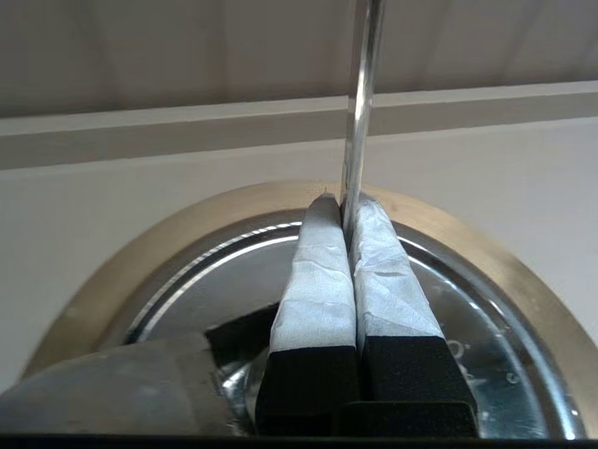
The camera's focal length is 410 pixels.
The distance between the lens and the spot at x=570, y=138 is 36 cm.
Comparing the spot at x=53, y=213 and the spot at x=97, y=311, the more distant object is the spot at x=53, y=213.
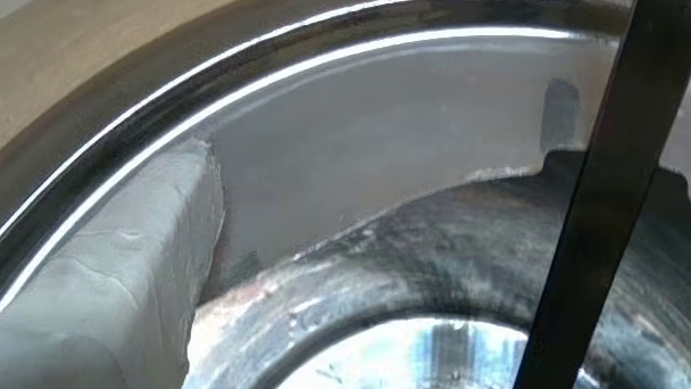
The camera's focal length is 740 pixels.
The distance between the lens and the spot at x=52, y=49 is 17 cm.
